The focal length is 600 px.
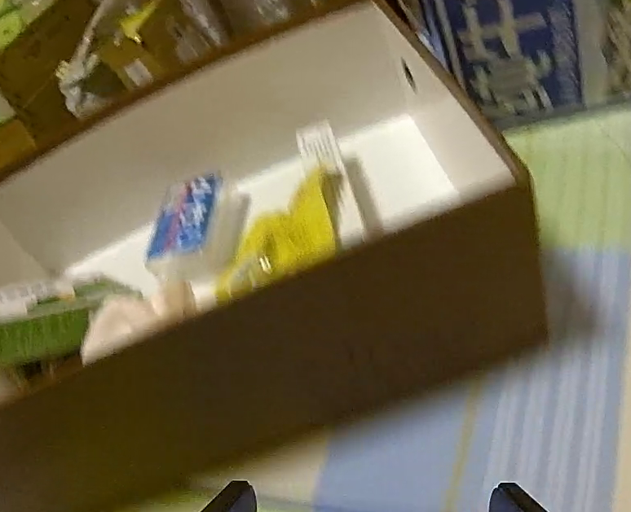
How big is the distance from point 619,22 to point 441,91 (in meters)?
0.15

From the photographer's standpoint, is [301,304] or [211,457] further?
[211,457]

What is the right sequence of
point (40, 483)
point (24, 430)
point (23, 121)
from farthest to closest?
1. point (23, 121)
2. point (40, 483)
3. point (24, 430)

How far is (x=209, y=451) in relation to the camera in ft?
0.98

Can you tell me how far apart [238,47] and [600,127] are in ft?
0.85

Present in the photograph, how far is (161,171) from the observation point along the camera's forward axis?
1.516 ft

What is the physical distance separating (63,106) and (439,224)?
115.3cm

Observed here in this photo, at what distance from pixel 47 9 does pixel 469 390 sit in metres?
1.23

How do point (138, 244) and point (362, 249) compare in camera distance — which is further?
point (138, 244)

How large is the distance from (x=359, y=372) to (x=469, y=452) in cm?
6.6

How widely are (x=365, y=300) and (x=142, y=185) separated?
281mm

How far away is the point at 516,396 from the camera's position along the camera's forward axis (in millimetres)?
285

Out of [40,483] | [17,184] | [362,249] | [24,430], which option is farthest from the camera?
[17,184]

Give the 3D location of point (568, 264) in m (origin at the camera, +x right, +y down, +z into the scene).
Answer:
(0.143, 0.002, 0.327)

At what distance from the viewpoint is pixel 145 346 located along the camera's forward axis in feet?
0.78

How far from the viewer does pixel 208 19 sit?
5.440ft

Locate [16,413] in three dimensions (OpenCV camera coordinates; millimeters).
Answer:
(-138, 67, 248)

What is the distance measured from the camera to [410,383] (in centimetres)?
29.4

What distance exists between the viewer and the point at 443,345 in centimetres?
27.7

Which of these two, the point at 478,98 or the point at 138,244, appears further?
the point at 138,244

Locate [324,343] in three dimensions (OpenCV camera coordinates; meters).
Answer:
(0.004, 0.037, 0.259)

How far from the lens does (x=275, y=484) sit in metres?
0.30

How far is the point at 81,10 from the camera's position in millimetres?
1242
